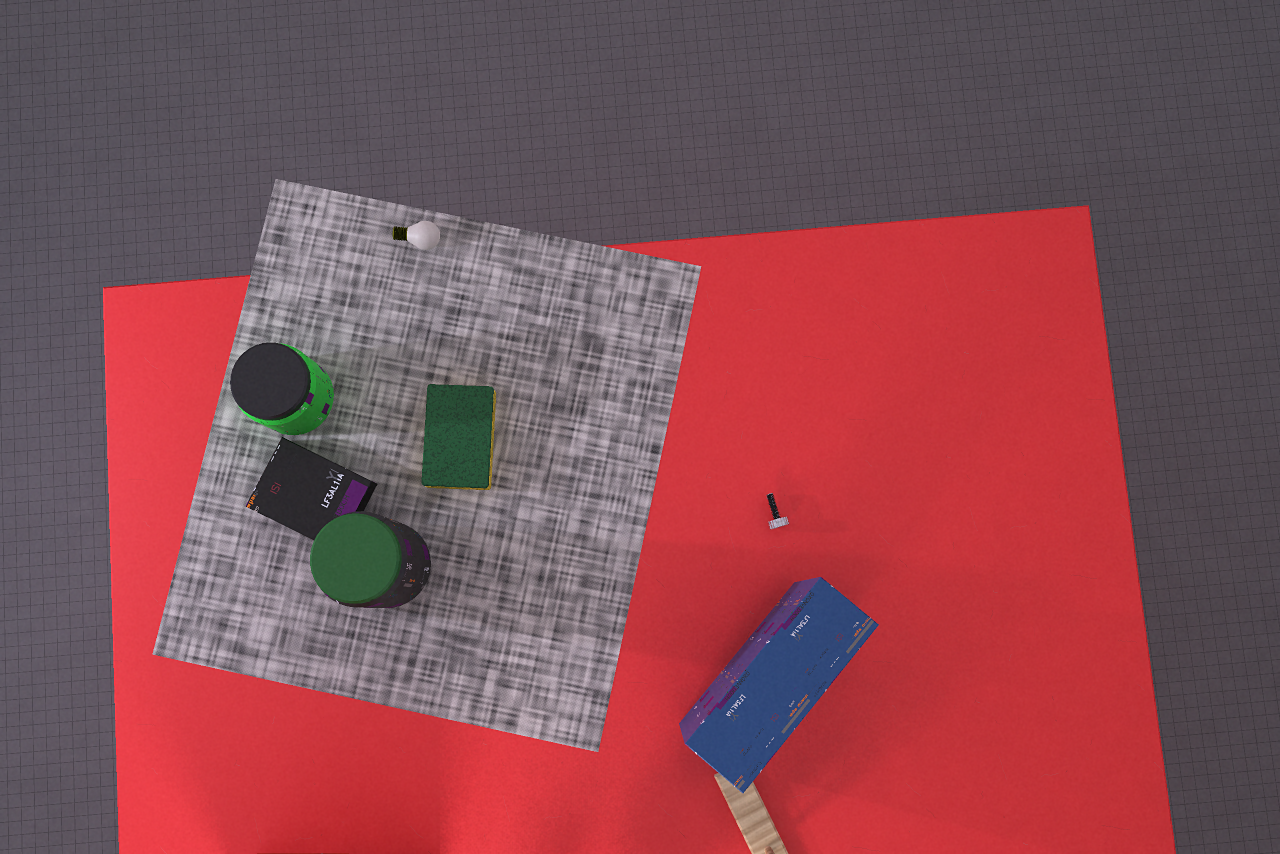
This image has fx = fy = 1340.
[request] How far is the box seen at <775, 680> from where the picture was taken? In cm, please. Digits only.
[reply] 105
[request] what's the real distance the box seen at <775, 680> to the jar seen at <369, 561>
In cm, please. Digits only.
[reply] 35
[request] Which is nearer to us in this shot, the jar seen at <369, 561> or pixel <1171, 199>?
[reply] jar seen at <369, 561>
[request] What's the range from the camera to pixel <335, 664>? In cm, please. Digits only.
[reply] 125
